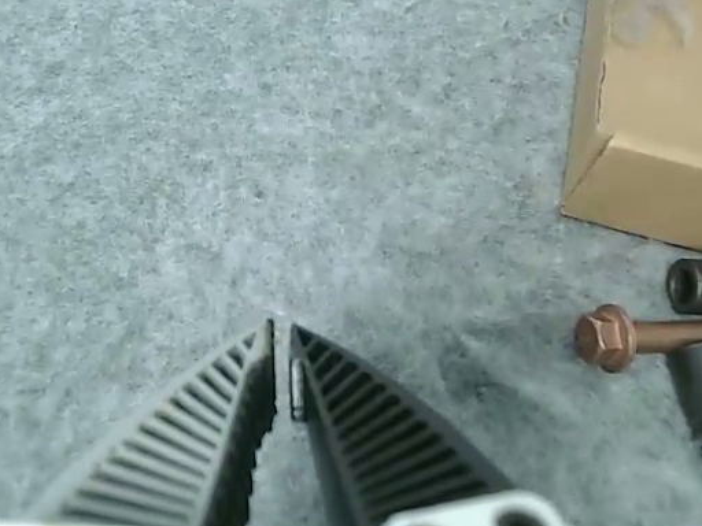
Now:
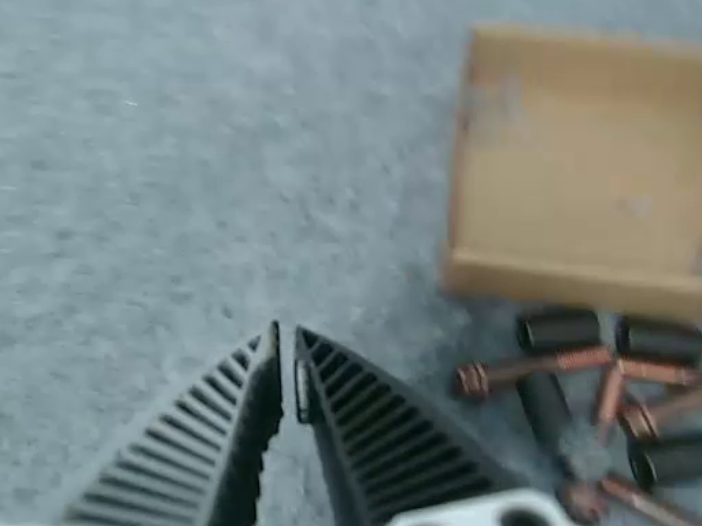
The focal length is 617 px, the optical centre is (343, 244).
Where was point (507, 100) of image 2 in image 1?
out of view
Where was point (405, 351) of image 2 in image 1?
[508, 285]
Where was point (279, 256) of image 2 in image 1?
[339, 143]
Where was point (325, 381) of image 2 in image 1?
on the gripper
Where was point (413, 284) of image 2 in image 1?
[522, 202]
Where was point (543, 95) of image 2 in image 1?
out of view
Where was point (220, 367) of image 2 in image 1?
on the gripper
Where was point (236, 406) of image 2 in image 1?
on the gripper
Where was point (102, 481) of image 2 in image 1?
on the gripper
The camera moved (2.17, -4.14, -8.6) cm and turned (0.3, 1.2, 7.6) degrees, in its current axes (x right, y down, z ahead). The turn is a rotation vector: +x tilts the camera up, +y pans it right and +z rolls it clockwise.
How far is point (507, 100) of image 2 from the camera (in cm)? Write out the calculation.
Same point in image 1: out of view, so can't triangulate
Depth ≈ 36.2 cm
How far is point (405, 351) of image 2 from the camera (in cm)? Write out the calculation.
Same point in image 1: (508, 285)
Lens distortion: small
Without the rotation = (508, 285) rotated by (-0.3, -1.2, -7.6) degrees = (498, 267)
Parallax in x = 498 - 405 = 93 px
Pixels from centre = 498 - 343 = 155 px
Depth = (focal length × move right - pixels from centre × move ahead) / parallax = (617 × 2.17 - 155 × (-8.6)) / 93 = (1338.89 - (-1333)) / 93 = 2671.89 / 93 = 28.7 cm
